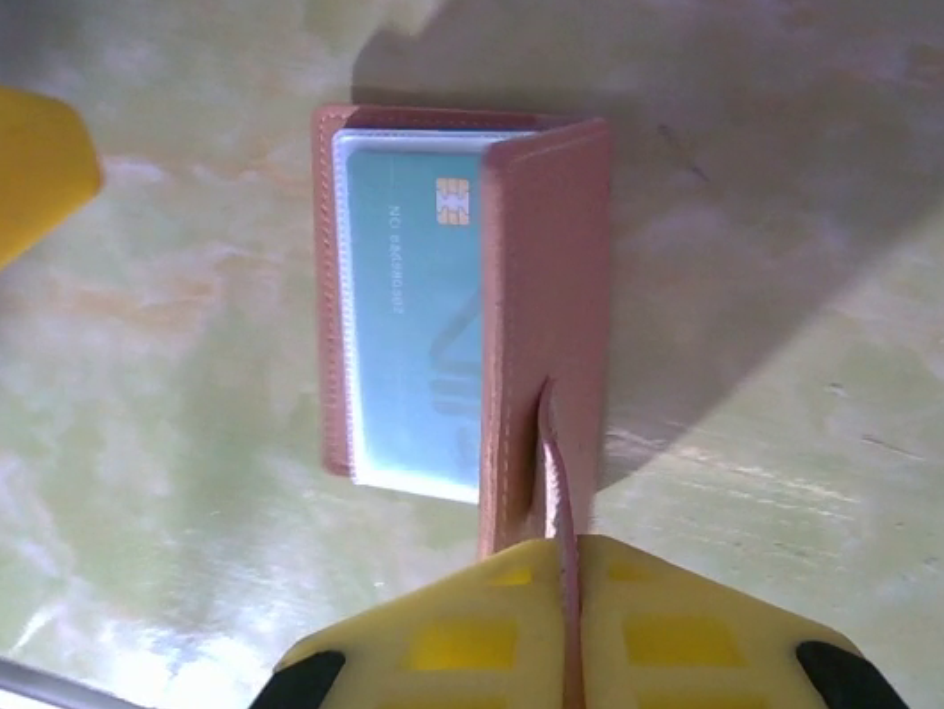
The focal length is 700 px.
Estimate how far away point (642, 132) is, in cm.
16.8
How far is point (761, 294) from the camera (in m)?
0.172
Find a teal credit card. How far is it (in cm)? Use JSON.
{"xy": [406, 184], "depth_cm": 16.8}
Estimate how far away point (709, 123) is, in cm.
16.5
